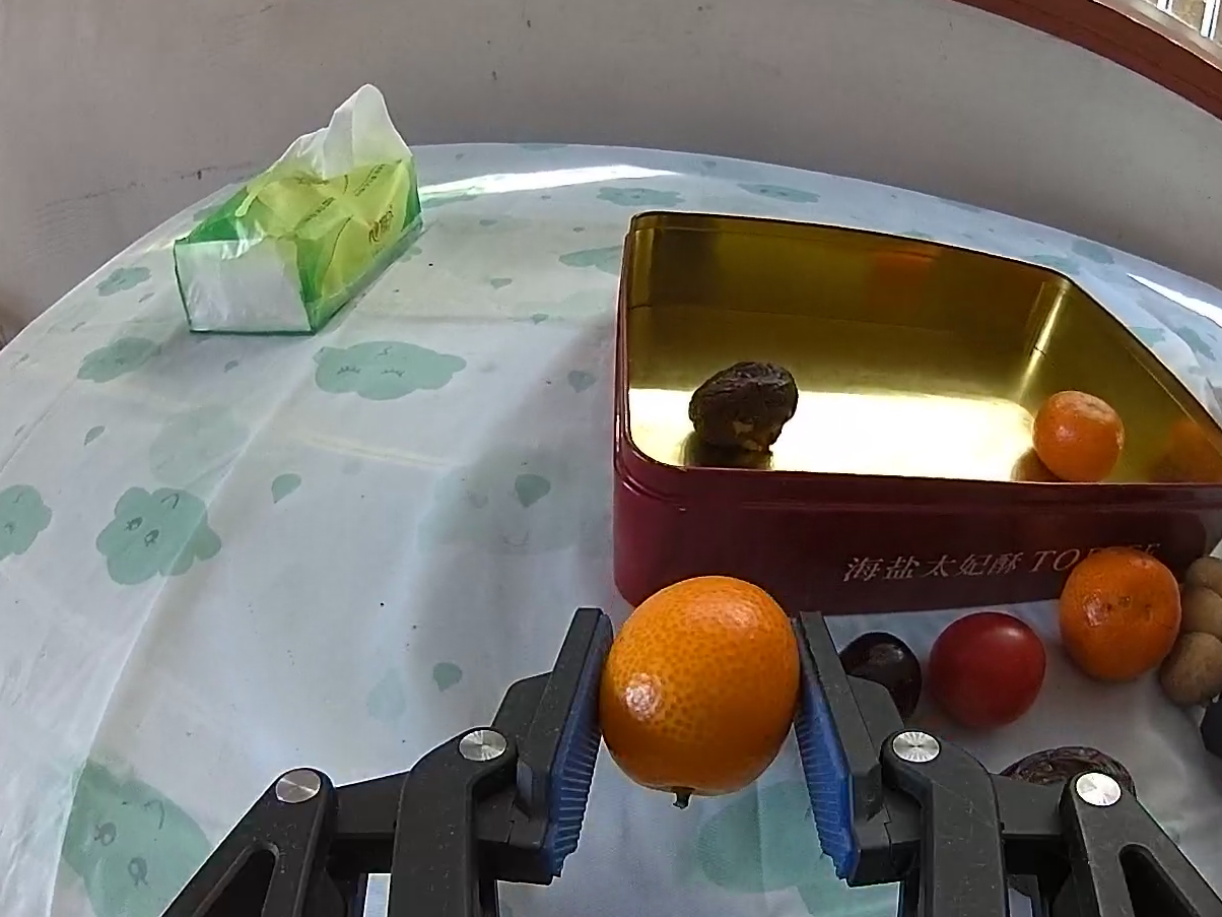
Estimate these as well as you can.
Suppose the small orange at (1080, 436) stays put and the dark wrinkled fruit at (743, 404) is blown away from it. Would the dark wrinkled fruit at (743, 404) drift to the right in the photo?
no
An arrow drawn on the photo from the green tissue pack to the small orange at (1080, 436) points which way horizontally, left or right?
right
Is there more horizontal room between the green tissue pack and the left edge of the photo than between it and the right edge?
no
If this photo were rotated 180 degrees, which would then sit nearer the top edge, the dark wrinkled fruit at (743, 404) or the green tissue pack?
the dark wrinkled fruit
